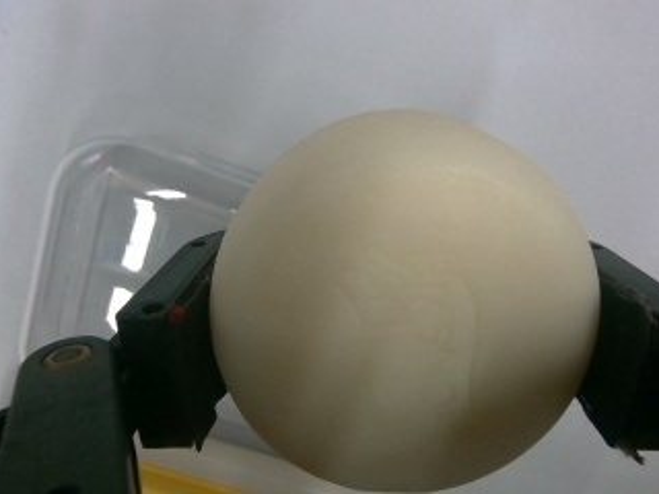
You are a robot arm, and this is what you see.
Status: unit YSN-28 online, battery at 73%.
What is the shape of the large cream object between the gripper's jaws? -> Round, like a sphere
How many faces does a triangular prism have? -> A triangular prism has five faces.
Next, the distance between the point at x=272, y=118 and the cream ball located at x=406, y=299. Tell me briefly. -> I get 102 mm.
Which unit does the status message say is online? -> The unit online is YSN-28.
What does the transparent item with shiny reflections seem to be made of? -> It seems to be made of clear plastic.
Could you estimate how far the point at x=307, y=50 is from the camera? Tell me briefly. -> About 146 mm.
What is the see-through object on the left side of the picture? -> It is a clear container.
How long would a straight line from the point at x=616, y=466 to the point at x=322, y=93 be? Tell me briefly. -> That's roughly 188 mm.
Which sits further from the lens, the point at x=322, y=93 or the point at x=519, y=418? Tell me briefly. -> The point at x=322, y=93 lies farther out.
